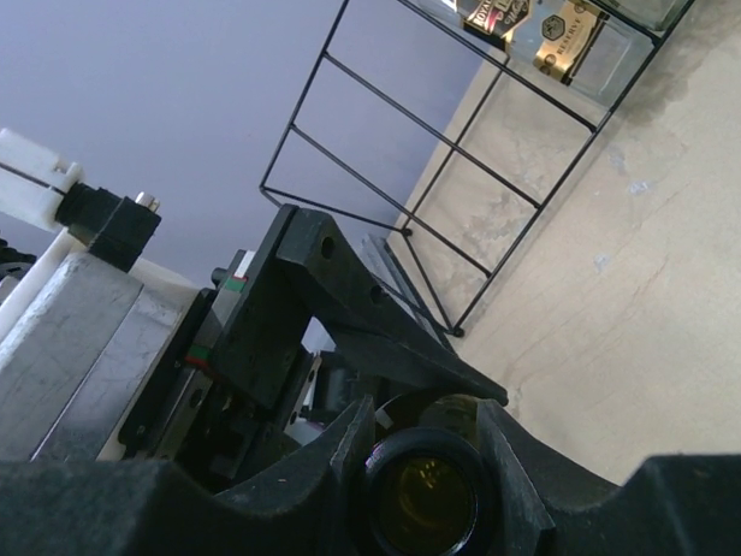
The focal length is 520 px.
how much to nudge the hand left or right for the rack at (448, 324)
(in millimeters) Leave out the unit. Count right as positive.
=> 23
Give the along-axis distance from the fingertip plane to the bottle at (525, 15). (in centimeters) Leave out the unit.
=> 37.1
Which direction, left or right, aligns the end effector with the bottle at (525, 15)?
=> right
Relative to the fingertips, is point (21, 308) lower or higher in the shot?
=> higher
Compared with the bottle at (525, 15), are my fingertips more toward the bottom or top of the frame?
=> bottom
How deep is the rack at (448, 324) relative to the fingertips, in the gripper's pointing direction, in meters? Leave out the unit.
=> 0.318
